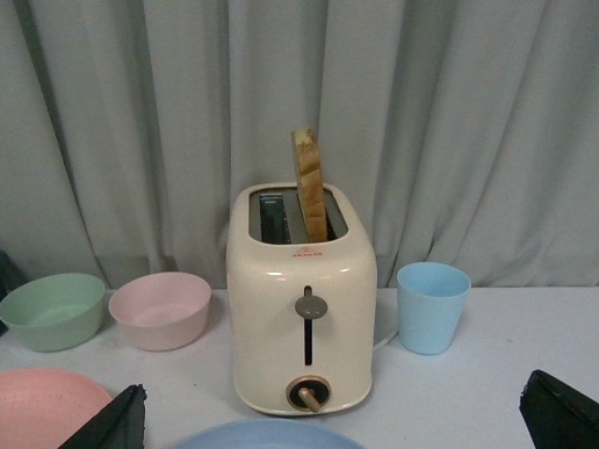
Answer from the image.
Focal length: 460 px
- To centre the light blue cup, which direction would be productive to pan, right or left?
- right
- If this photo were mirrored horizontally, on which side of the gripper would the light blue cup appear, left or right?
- left
